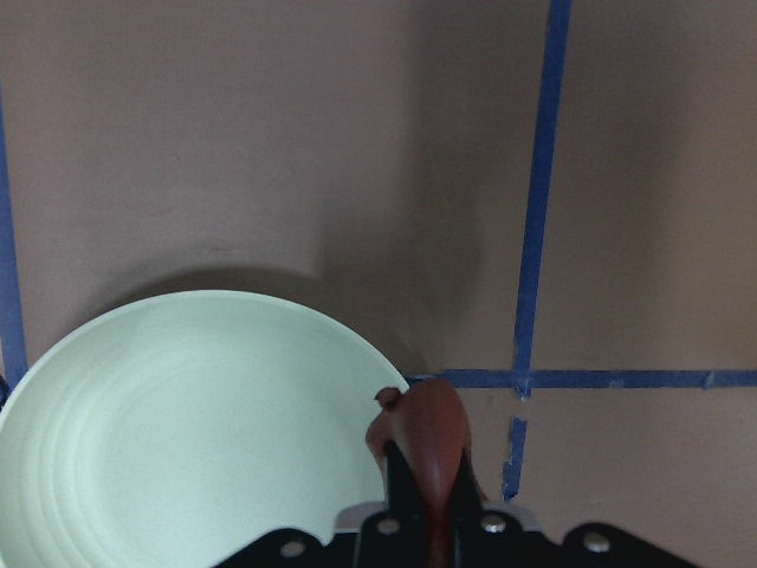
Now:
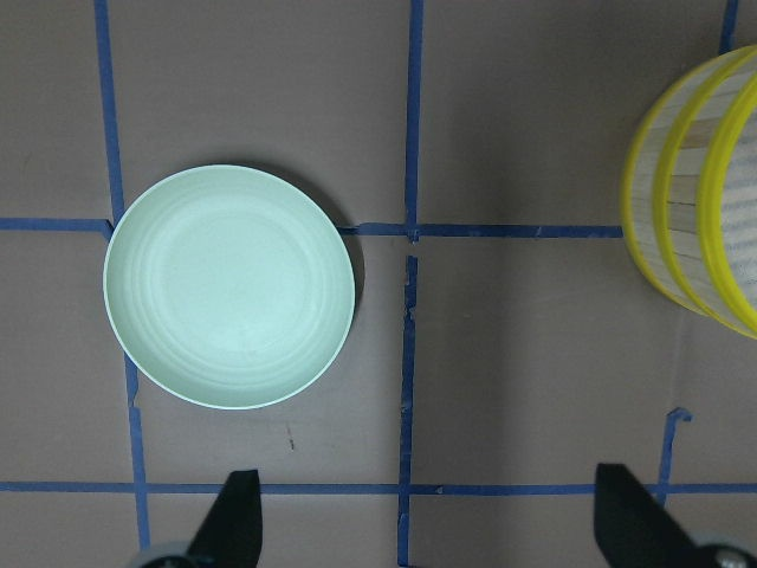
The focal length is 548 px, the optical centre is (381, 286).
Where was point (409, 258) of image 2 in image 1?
[515, 422]
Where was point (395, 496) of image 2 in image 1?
out of view
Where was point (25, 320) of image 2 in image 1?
out of view
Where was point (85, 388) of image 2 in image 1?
out of view
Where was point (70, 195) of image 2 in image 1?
out of view
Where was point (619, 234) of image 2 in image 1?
out of view
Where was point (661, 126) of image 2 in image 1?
out of view
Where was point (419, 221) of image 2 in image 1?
[533, 366]
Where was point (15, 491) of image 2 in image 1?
out of view
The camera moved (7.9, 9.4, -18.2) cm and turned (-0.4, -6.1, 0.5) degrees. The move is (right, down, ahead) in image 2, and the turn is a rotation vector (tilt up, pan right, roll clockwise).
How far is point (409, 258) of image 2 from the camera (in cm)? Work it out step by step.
Match in image 1: (515, 422)
Lens distortion: small
Corrected for the turn = (515, 422) rotated by (0.4, 6.1, -0.5) degrees = (580, 421)
Parallax in x = 580 − 409 = 171 px
Pixels from centre = 580 − 381 = 199 px
Depth = (focal length × move right − pixels from centre × move ahead) / parallax = (548 × 7.9 − 199 × (-18.2)) / 171 = (4329.2 − (-3621.8)) / 171 = 7951 / 171 = 46.5 cm
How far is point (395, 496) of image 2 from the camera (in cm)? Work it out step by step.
Match in image 1: out of view, so can't triangulate
Depth by eye ≈ 51.2 cm
